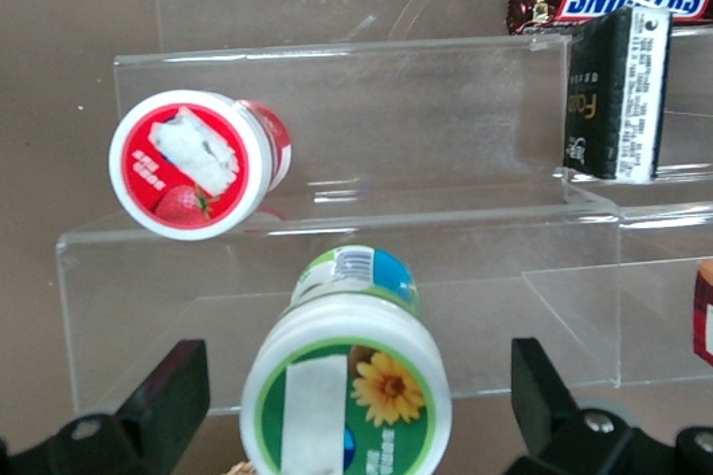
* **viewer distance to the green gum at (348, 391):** 5.1 inches
